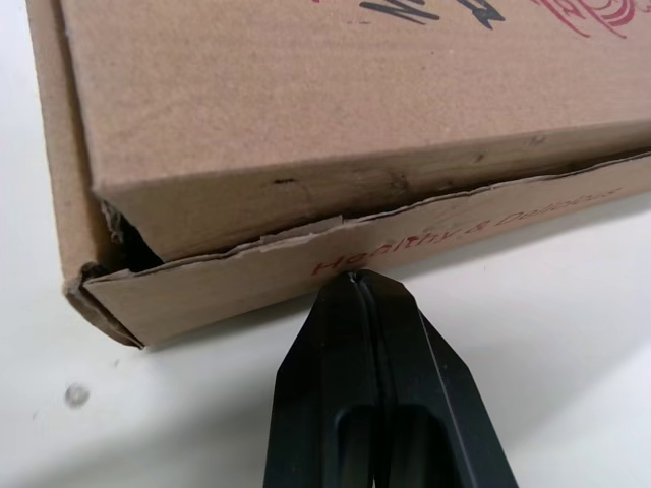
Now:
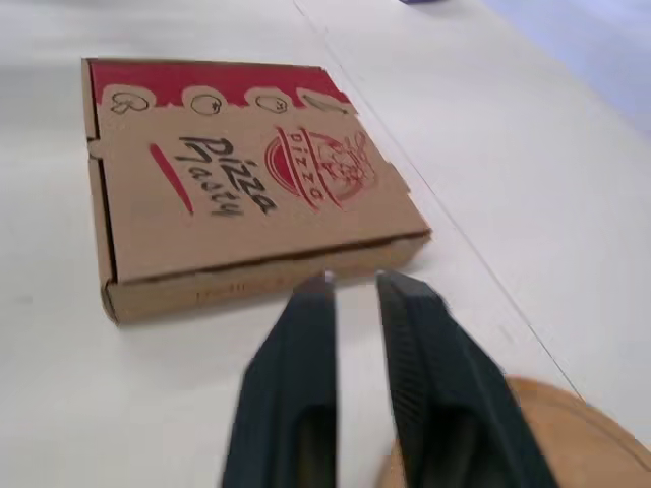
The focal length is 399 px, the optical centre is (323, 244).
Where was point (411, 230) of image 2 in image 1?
out of view
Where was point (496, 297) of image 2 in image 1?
out of view
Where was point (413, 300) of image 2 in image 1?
on the gripper
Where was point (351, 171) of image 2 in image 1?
out of view
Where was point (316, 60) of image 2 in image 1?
out of view
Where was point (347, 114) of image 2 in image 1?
out of view
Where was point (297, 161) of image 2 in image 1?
out of view
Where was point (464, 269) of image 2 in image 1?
out of view
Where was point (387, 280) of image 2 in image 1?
on the gripper
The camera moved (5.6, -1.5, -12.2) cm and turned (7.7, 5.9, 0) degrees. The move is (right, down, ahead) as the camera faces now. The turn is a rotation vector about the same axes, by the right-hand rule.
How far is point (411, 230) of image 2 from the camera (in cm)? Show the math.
Match in image 1: out of view, so can't triangulate
Depth by eye ≈ 25.7 cm
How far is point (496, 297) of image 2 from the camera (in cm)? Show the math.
Match in image 1: out of view, so can't triangulate
Depth by eye ≈ 30.6 cm
